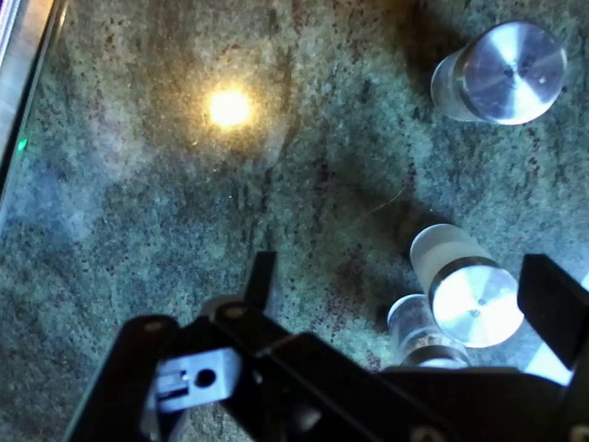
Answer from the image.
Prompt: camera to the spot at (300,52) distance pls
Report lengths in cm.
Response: 29.5 cm.

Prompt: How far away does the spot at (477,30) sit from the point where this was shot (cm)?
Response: 28.0 cm.

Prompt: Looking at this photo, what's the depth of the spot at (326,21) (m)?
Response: 0.289 m.

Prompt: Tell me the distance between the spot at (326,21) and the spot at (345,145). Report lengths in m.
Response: 0.080 m.

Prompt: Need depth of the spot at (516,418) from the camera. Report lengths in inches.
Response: 3.2 in.

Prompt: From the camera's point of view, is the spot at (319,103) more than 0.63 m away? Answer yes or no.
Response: No.

